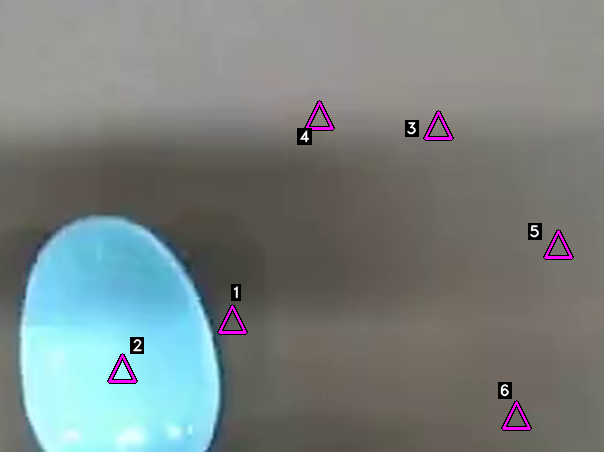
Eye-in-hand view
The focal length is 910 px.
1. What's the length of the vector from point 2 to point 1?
~2.1 cm
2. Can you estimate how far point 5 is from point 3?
Around 2.9 cm.
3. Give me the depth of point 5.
Depth: 15.7 cm.
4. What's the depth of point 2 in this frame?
About 14.5 cm.
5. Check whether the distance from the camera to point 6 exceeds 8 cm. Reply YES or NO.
YES
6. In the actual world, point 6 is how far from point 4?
approx 6.4 cm
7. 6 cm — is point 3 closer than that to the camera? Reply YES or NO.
NO
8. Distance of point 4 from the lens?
14.7 cm.
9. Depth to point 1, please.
It's roughly 15.4 cm from the lens.
